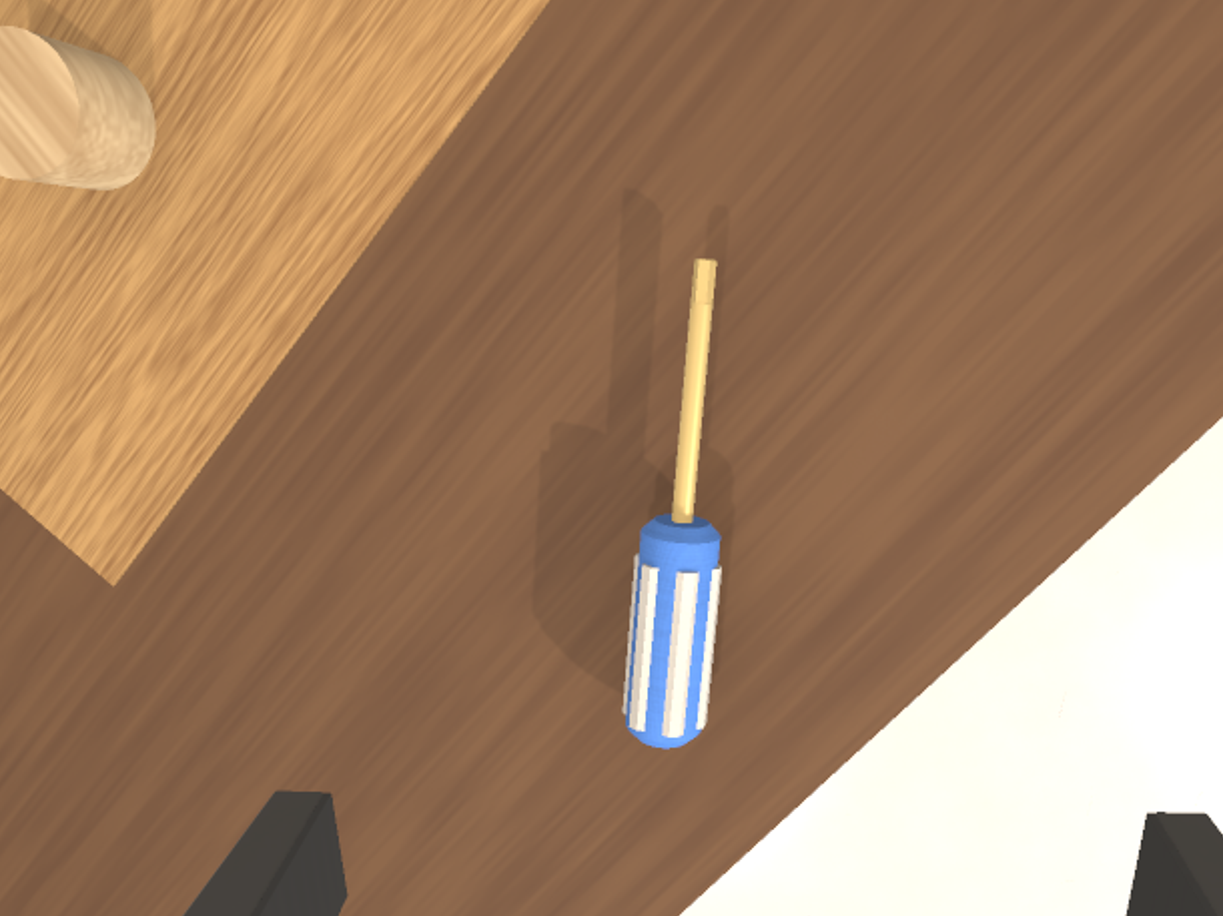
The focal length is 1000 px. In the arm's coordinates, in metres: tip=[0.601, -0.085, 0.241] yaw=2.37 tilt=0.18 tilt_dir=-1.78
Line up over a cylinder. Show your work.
Cylinder: at (53, 111)
Where the gripper would land: (786, 531)
Error right in the picture ≈ -0.165 m
Error up in the picture ≈ 0.098 m
Picture right, in the arm's axes = (cos(yaw), sin(yaw)) = (cos(2.37), sin(2.37)) = (-0.717, 0.697)
Picture up, in the arm's axes = (-sin(yaw), cos(yaw)) = (-0.697, -0.717)
Move = error right × picture right + error up × picture up = -0.165 × (-0.717, 0.697) + 0.098 × (-0.697, -0.717) = (0.050, -0.185) m
Goal = tip + move = (0.601, -0.085) + (0.050, -0.185) = (0.651, -0.270) m
Distance to move = √(0.050² + (-0.185)²) = 0.192 m
Lined up before moving (within 0.02 m)? 0.192 ≥ 0.02, so no
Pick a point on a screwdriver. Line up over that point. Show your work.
Screwdriver: at (676, 574)
Where the gripper would land: (786, 531)
Error right in the picture ≈ -0.025 m
Error up in the picture ≈ -0.006 m
Picture right, in the arm's axes = (cos(yaw), sin(yaw)) = (cos(2.37), sin(2.37)) = (-0.717, 0.697)
Picture up, in the arm's axes = (-sin(yaw), cos(yaw)) = (-0.697, -0.717)
Move = error right × picture right + error up × picture up = -0.025 × (-0.717, 0.697) + (-0.006) × (-0.697, -0.717) = (0.022, -0.013) m
Goal = tip + move = (0.601, -0.085) + (0.022, -0.013) = (0.623, -0.098) m
Distance to move = √(0.022² + (-0.013)²) = 0.026 m
Lined up before moving (within 0.02 m)? 0.026 ≥ 0.02, so no
